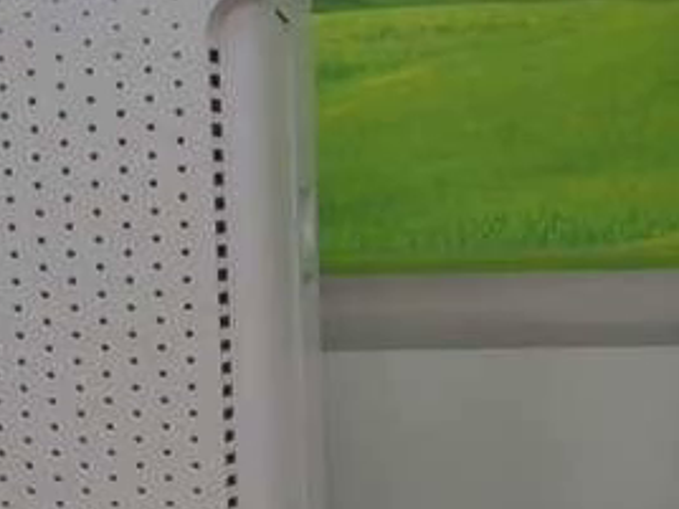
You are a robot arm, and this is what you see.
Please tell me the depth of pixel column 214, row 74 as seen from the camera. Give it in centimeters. Approx. 58.5 cm
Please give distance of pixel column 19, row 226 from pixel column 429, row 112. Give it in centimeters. Approx. 57.6 cm
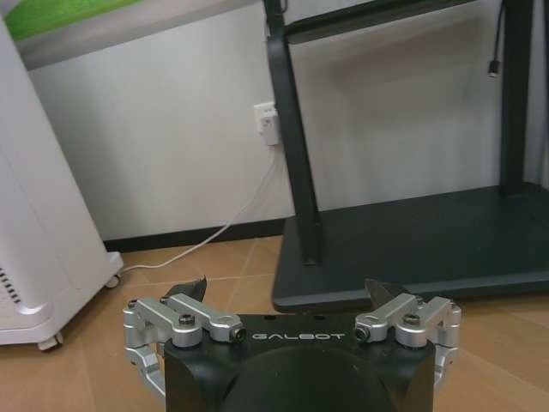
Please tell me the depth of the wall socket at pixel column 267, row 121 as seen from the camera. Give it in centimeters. Approx. 97.4 cm
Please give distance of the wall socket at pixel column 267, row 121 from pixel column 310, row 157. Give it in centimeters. Approx. 16.9 cm
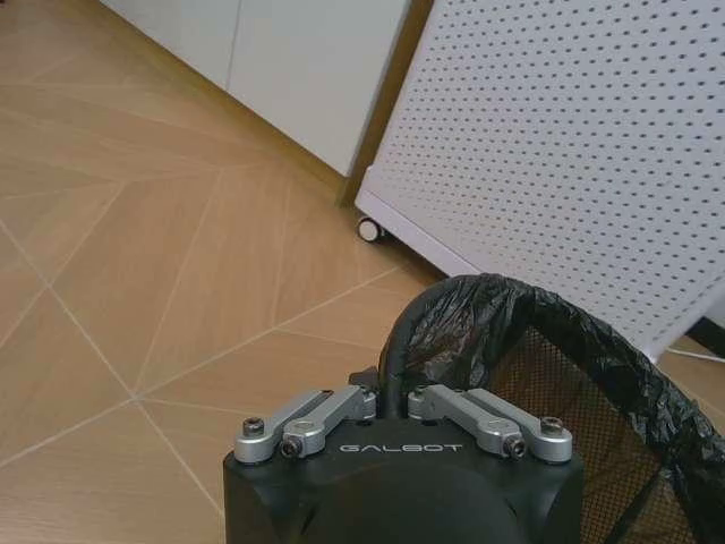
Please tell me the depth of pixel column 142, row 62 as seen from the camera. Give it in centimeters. Approx. 117.8 cm
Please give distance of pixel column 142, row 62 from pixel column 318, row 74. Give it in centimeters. Approx. 62.9 cm
